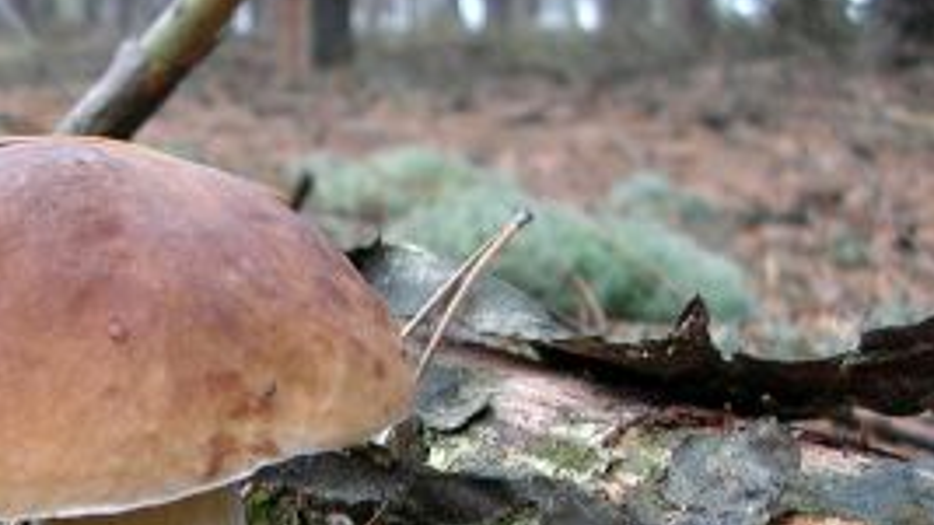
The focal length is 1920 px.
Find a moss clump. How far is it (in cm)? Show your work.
Location: (554, 243)
Opposite edges: (313, 173), (750, 292)
Size in the image = sqrt((750 - 313)^2 + (292 - 173)^2) = 453 px
Real size ≈ 23.9 cm
Depth = focal length * real size / size in the image = 1920 * 23.9 / 453 = 101.3 cm
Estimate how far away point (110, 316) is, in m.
0.44
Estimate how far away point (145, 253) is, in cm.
44.8
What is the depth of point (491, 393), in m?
0.55
